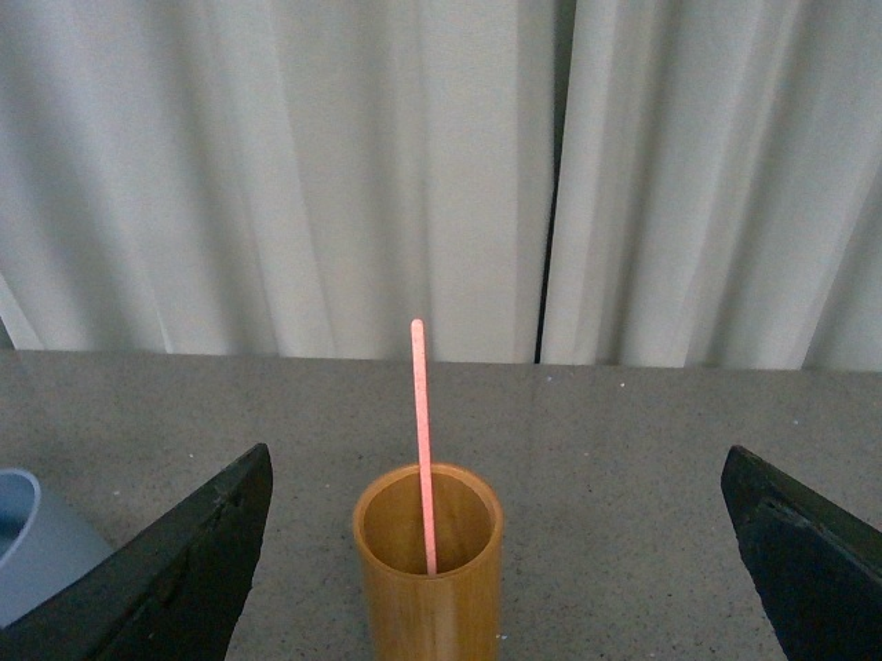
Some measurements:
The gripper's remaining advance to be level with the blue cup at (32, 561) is eleven centimetres.
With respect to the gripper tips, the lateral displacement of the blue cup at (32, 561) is twenty-two centimetres to the left.
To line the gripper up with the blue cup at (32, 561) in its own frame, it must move seventeen centimetres down.
